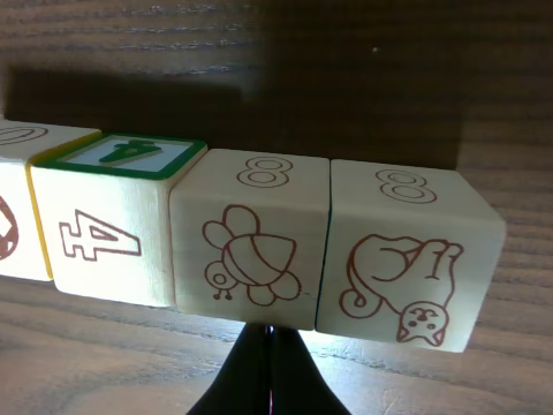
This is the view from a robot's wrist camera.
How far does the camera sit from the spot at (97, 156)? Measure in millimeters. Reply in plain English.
From the lens, the spot at (97, 156) is about 79mm away.
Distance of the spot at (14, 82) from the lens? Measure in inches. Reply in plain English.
Relative to the camera, the spot at (14, 82) sits at a depth of 3.7in.
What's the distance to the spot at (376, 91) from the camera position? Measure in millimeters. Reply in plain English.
Measured from the camera, the spot at (376, 91) is 86mm away.
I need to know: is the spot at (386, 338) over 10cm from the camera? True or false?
False.
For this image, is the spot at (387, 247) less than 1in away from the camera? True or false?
False.
